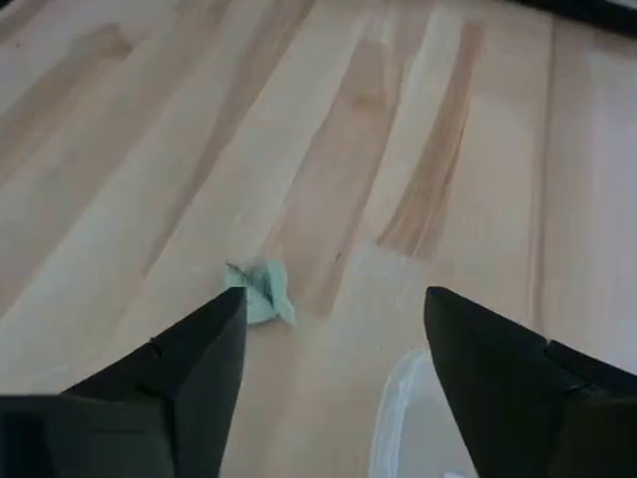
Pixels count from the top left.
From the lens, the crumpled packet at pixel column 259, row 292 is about 7.7 inches away.
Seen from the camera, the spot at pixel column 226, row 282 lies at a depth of 8.0 inches.
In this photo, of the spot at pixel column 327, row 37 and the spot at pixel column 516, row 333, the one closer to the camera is the spot at pixel column 516, row 333.
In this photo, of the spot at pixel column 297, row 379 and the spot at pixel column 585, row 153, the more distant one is the spot at pixel column 585, row 153.
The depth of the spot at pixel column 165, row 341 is 2.9 inches.
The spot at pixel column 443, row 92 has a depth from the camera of 11.7 inches.
